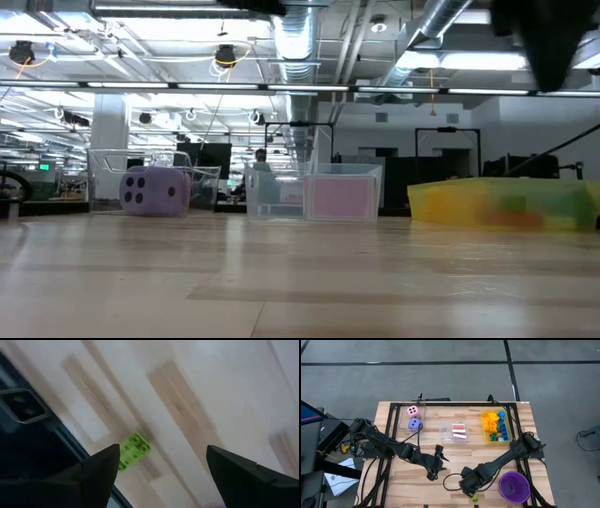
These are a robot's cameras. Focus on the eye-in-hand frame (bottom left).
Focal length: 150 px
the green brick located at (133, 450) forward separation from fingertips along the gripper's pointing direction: 87 millimetres.
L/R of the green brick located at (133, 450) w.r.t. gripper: Left.
